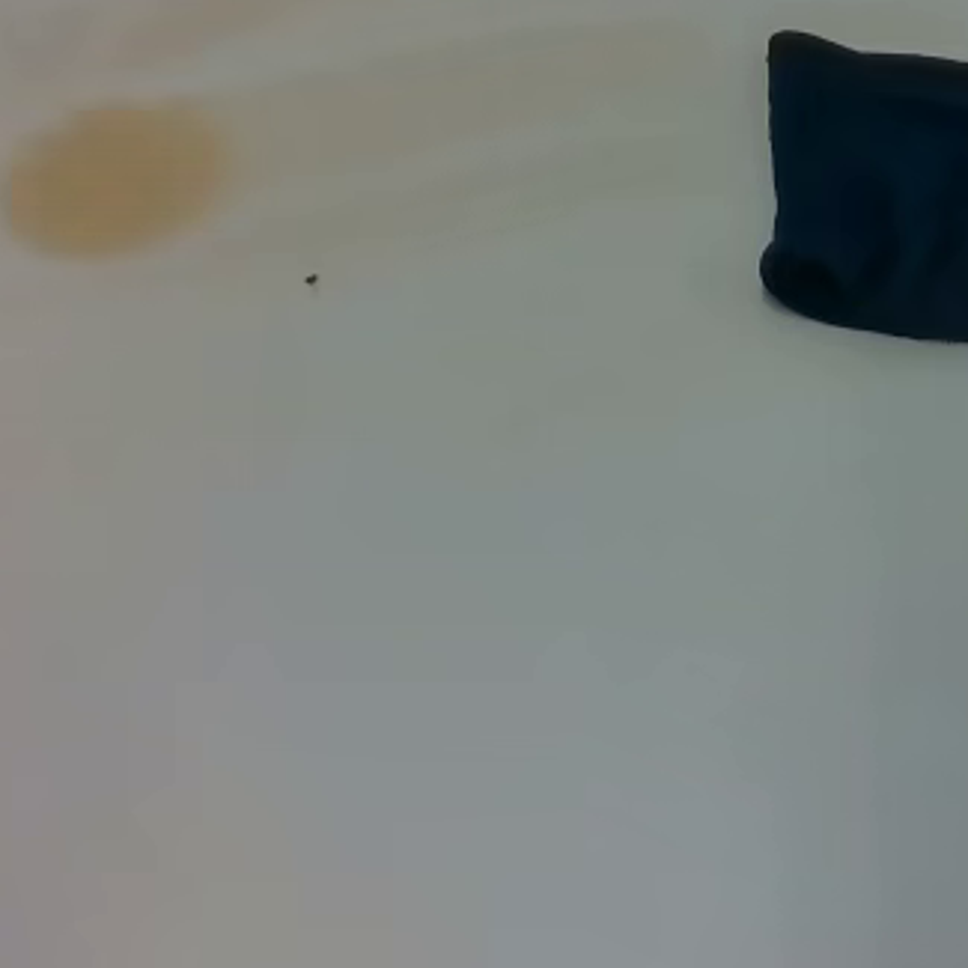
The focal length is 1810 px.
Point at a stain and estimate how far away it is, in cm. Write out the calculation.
Position in the image: (108, 183)
Endpoints: (4, 181), (224, 181)
Apparent size = 224 - 4 = 220 px
Real size: about 7.4 cm
Distance from the camera = focal length * real size / apparent size = 1810 * 7.4 / 220 = 60.9 cm
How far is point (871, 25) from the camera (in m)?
0.65
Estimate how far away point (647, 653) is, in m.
0.52
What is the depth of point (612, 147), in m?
0.62
